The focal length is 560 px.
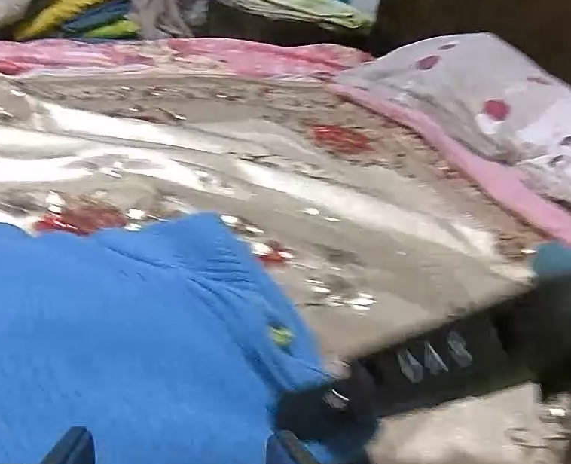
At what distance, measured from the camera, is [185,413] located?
193mm

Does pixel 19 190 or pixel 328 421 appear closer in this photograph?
pixel 328 421

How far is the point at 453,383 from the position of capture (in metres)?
0.141

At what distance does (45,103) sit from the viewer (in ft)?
1.960

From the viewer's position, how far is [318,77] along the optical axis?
1054 mm

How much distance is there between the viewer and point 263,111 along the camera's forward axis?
2.576 feet

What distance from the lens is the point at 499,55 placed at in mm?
879

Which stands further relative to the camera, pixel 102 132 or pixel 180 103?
pixel 180 103

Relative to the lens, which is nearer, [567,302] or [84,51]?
[567,302]

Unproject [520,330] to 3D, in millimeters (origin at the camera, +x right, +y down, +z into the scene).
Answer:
(57, 21, 126)

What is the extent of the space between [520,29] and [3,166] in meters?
1.088

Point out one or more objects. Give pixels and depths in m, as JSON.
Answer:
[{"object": "small blue knitted garment", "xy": [117, 339], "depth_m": 0.215}, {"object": "white spotted pillow", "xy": [502, 120], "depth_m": 0.765}]

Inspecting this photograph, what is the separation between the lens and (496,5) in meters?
1.163

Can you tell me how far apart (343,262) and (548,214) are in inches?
14.43

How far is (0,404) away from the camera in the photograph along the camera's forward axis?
7.08 inches

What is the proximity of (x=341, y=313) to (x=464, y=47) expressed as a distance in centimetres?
68.1

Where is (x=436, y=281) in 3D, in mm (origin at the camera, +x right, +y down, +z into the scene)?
(128, 38, 463)

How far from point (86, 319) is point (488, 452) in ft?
0.747
